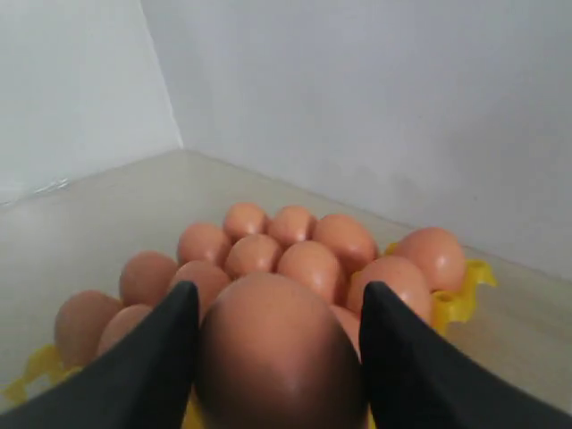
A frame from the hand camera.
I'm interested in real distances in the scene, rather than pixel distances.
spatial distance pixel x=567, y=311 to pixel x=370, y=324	9.6 inches
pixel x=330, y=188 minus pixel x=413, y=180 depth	4.7 inches
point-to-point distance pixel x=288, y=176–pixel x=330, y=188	3.5 inches
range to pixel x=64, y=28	29.7 inches
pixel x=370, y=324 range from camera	4.2 inches
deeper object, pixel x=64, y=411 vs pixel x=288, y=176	Pixel x=288, y=176
